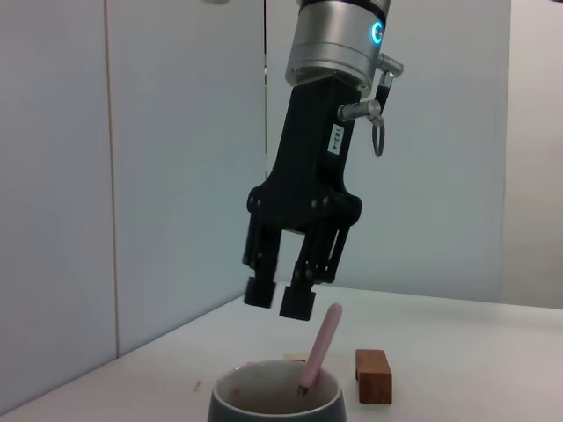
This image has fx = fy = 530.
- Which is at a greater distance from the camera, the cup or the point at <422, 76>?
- The point at <422, 76>.
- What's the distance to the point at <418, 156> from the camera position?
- 0.884 m.
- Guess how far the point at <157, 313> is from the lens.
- 0.689 m.
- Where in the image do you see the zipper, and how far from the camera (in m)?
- Not found.
